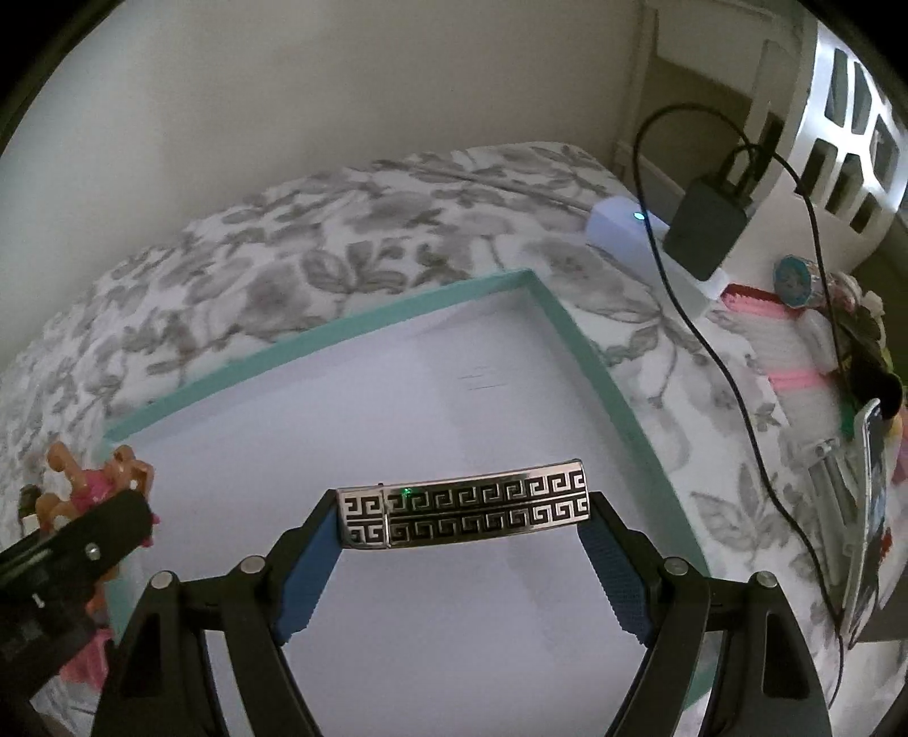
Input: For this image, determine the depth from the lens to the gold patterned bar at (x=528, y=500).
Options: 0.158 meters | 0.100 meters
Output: 0.100 meters
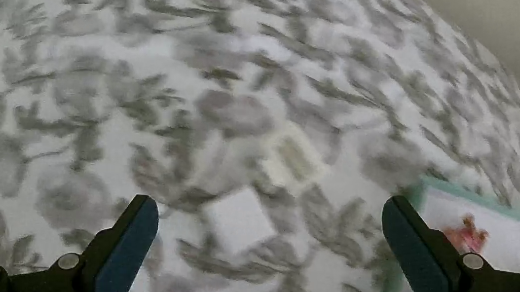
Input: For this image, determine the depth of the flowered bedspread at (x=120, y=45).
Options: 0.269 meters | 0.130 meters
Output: 0.269 meters
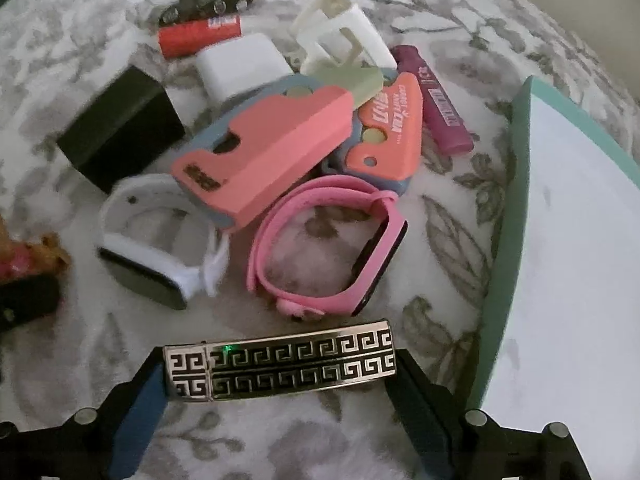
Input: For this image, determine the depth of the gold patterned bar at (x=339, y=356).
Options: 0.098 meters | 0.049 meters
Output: 0.098 meters
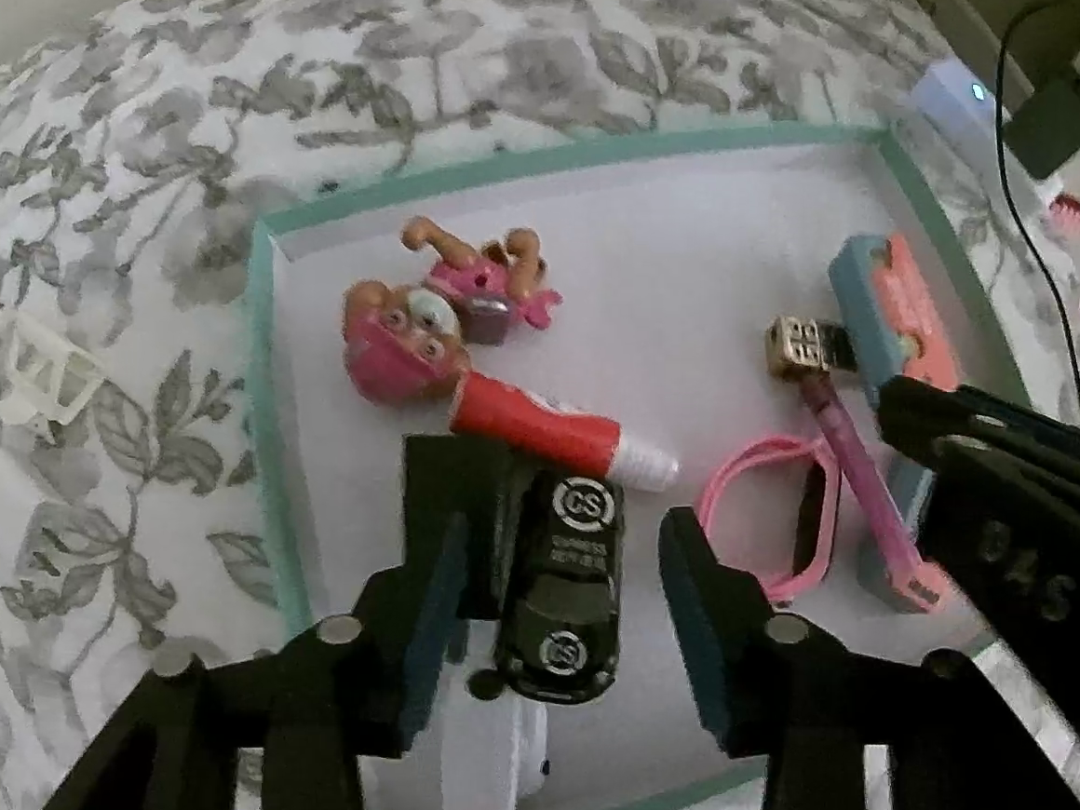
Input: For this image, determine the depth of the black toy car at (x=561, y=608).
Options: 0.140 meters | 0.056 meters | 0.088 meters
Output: 0.140 meters
